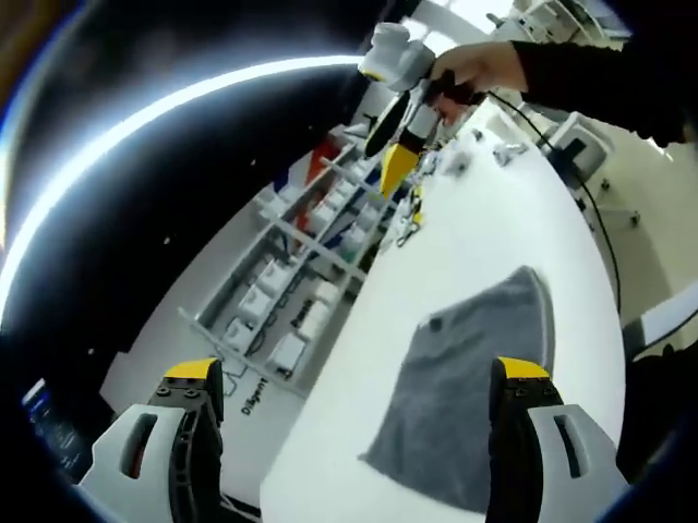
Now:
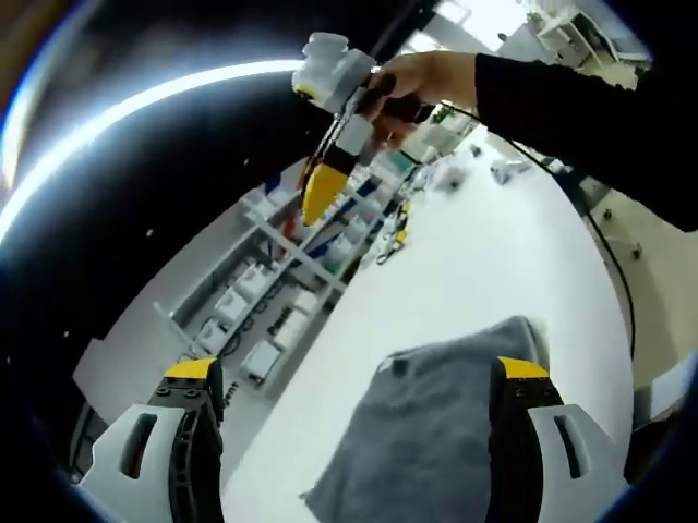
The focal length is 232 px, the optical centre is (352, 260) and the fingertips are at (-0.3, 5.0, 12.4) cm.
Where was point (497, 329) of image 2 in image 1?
[510, 278]
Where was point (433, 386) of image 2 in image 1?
[466, 332]
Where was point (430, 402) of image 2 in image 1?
[466, 344]
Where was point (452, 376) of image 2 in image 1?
[480, 320]
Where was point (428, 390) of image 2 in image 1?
[462, 337]
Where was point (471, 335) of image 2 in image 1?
[491, 286]
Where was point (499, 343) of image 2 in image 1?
[513, 289]
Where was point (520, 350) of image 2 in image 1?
[529, 290]
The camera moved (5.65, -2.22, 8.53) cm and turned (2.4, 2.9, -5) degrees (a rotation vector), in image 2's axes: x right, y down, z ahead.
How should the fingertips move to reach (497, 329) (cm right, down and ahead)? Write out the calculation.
Same point in image 1: (510, 278)
Lens distortion: too large to triangulate
Estimated depth ≈ 24.6 cm
Right of the camera ≈ 18.6 cm
Down from the camera ≈ 8.9 cm
Offset = (right, down, depth) − fingertips = (18.6, 8.9, 24.6) − (-0.3, 5.0, 12.4) = (18.9, 3.9, 12.2) cm
Would the fingertips close on that exact spot? no
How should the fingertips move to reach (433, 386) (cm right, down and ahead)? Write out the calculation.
Same point in image 1: (466, 332)
Lens distortion: too large to triangulate
Estimated depth ≈ 28.5 cm
Right of the camera ≈ 11.6 cm
Down from the camera ≈ 18.2 cm
Offset = (right, down, depth) − fingertips = (11.6, 18.2, 28.5) − (-0.3, 5.0, 12.4) = (11.9, 13.2, 16.1) cm
Would the fingertips close on that exact spot? no
